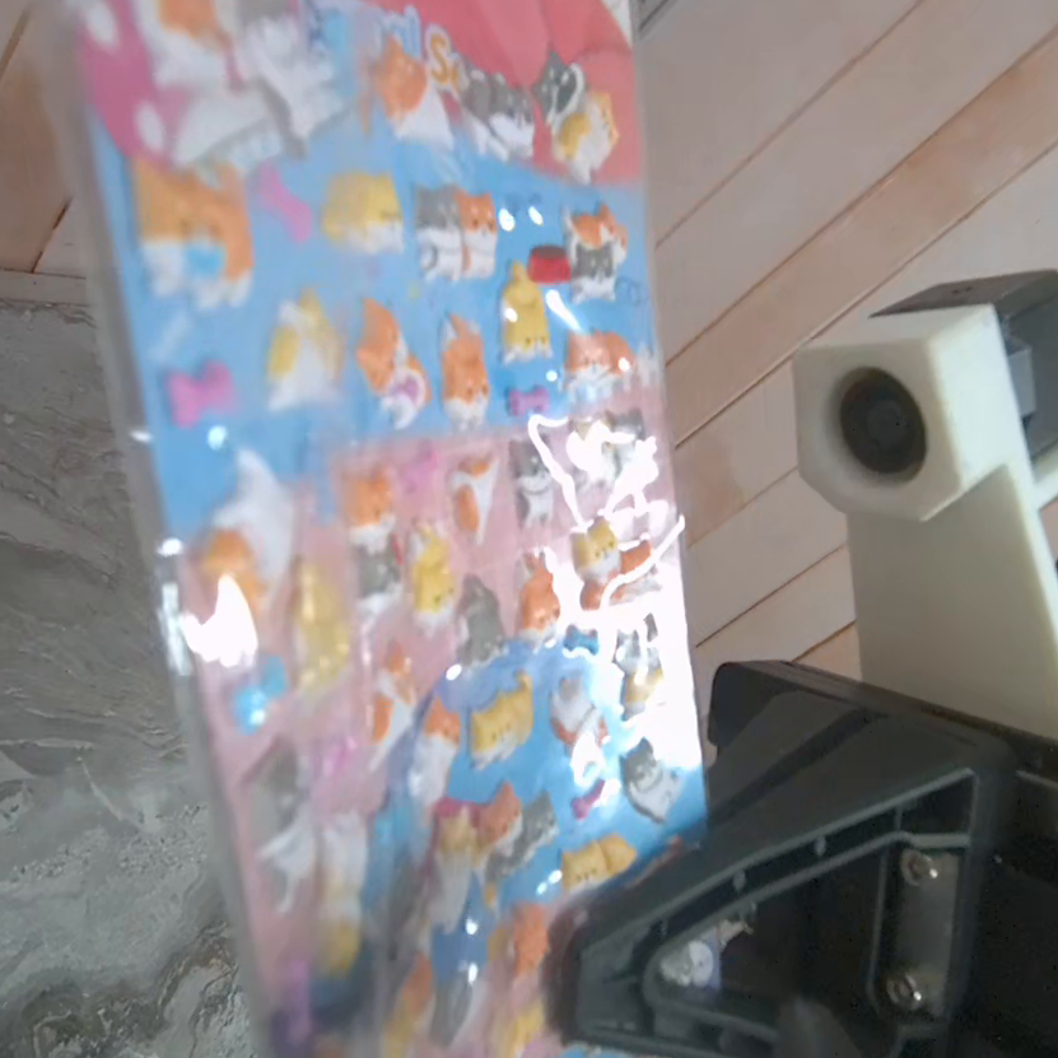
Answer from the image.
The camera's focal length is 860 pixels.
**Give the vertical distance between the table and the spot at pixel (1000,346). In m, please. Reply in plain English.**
Its height is 0.353 metres.

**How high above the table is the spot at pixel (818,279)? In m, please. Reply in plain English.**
It's 0.314 metres up.

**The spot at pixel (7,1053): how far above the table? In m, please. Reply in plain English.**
Its height is 0.000 metres.

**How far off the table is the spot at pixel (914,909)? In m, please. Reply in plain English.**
Its height is 0.294 metres.

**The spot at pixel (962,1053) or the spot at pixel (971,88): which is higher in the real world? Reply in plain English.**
The spot at pixel (971,88) is higher.

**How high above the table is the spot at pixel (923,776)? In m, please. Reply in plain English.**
It's 0.308 metres up.

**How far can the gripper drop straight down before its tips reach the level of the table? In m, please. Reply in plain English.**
The tips are 0.276 metres up.

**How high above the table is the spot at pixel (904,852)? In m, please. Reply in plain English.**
It's 0.298 metres up.

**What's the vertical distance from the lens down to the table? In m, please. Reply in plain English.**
It's 0.343 metres up.

